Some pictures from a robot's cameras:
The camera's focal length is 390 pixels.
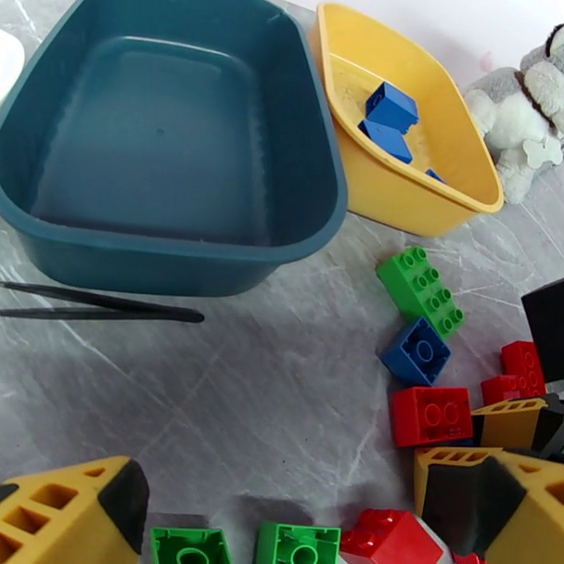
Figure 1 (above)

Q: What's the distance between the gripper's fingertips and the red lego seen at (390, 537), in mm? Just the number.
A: 95
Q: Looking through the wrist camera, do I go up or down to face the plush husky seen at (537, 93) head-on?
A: up
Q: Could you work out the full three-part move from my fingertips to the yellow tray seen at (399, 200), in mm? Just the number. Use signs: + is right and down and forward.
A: (+53, -24, +184)
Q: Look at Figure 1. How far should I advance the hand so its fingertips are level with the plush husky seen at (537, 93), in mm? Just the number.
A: 317
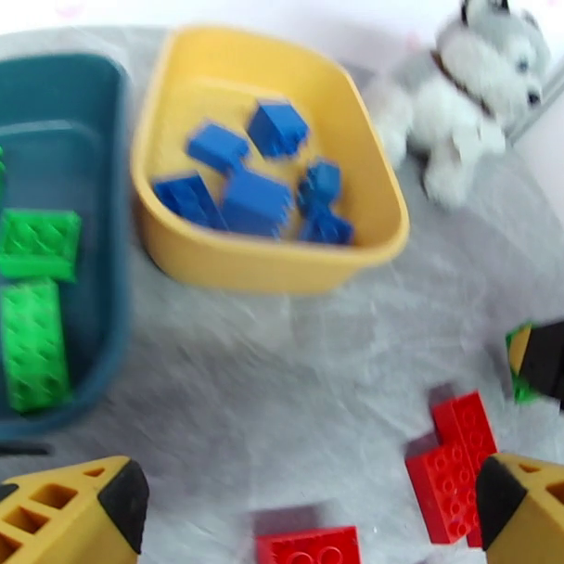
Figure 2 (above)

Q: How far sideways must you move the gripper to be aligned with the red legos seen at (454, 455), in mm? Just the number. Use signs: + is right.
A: +85
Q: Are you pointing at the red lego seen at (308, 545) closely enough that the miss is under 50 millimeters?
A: no
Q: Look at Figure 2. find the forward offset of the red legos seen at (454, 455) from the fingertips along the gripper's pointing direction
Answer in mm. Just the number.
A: 87
